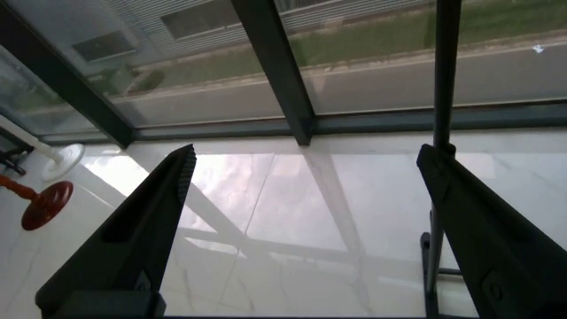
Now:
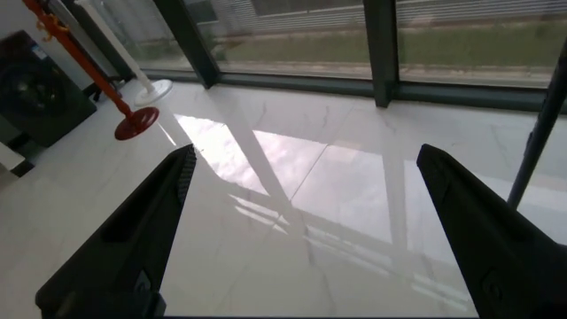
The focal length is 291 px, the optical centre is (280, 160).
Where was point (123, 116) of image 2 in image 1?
[28, 201]
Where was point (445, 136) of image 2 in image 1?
[367, 167]
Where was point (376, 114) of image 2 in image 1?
[300, 153]
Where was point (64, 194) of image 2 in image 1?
out of view
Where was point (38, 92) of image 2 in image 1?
out of view
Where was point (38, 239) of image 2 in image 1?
out of view
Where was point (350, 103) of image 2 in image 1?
[273, 144]
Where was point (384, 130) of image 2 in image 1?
[310, 170]
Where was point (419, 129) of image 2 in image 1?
[343, 164]
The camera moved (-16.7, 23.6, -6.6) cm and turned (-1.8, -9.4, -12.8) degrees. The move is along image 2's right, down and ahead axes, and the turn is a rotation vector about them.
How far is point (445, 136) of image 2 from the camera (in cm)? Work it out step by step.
Match in image 1: (367, 167)
Lens distortion: small
With the camera's turn undone = (367, 167) rotated by (1.8, 9.4, 12.8) degrees = (419, 184)
Disparity in y = 184 - 136 = 48 px
Pixels from centre = 184 - 160 = 24 px
Depth = (focal length · move down - pixels from centre · move ahead) / disparity = (291 · 23.6 - 24 · (-6.6)) / 48 = (6867.6 - (-158.4)) / 48 = 7026 / 48 = 146.4 cm
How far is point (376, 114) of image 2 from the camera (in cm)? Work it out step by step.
Match in image 1: (300, 153)
Lens distortion: small
With the camera's turn undone = (300, 153) rotated by (1.8, 9.4, 12.8) degrees = (351, 154)
Disparity in y = 154 - 114 = 40 px
Pixels from centre = 154 - 160 = -6 px
Depth = (focal length · move down - pixels from centre · move ahead) / disparity = (291 · 23.6 - (-6) · (-6.6)) / 40 = (6867.6 - 39.6) / 40 = 6828 / 40 = 170.7 cm
